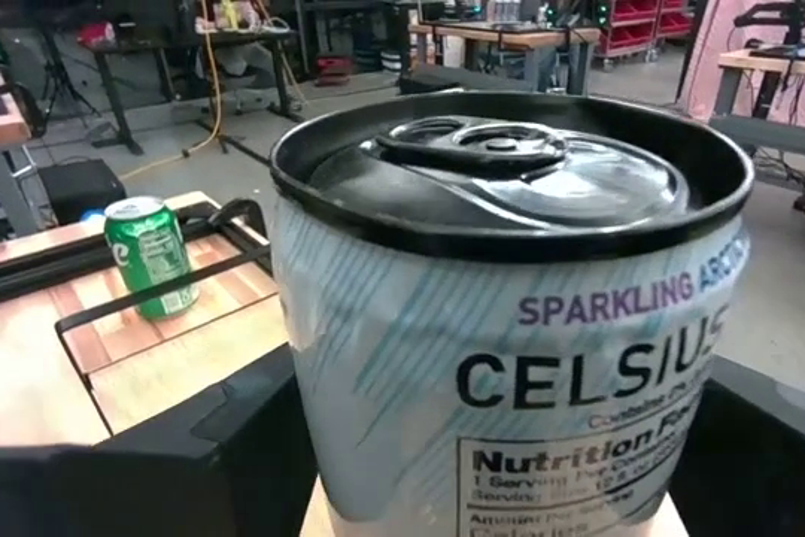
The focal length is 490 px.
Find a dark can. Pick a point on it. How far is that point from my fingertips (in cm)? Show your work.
Where the fingertips would meet: at (493, 347), depth ≈ 10.9 cm
Dark can: at (510, 237), depth ≈ 5.1 cm
Ahead = object depth − fingertip depth = 5.1 − 10.9 = -5.8 cm
Right of the fingertips ≈ -0.4 cm
Down from the fingertips ≈ -2.1 cm
Straight-line distance = √(ahead² + right² + down²) = √((-5.8)² + (-0.4)² + (-2.1)²) = 6.2 cm
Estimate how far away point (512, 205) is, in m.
0.067
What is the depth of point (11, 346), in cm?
50.6
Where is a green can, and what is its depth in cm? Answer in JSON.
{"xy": [142, 230], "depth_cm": 47.7}
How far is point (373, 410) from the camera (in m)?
0.063
